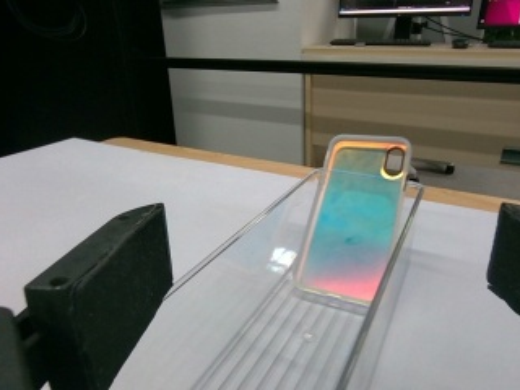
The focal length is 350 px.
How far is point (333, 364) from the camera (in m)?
0.218
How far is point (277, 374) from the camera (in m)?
0.213
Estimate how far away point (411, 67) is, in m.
1.036
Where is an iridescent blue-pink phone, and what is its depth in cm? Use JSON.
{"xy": [353, 226], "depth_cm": 30.7}
